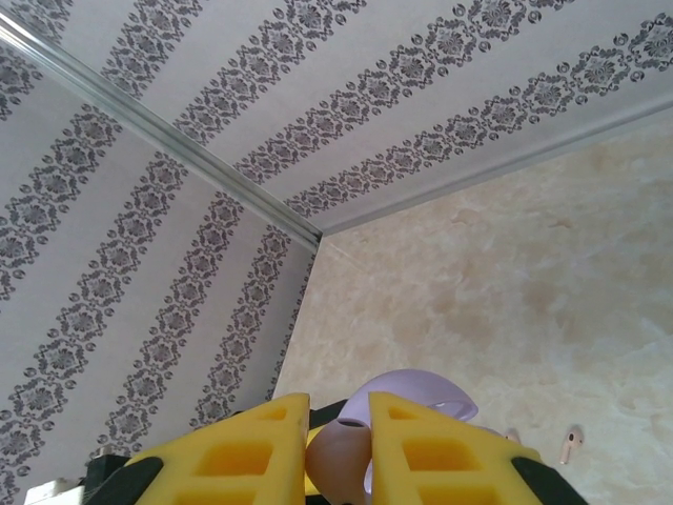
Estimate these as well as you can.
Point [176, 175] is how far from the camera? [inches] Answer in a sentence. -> The depth is 31.3 inches.
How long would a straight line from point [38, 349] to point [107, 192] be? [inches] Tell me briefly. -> Roughly 10.8 inches.
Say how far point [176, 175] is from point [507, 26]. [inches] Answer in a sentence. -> My estimate is 24.0 inches.
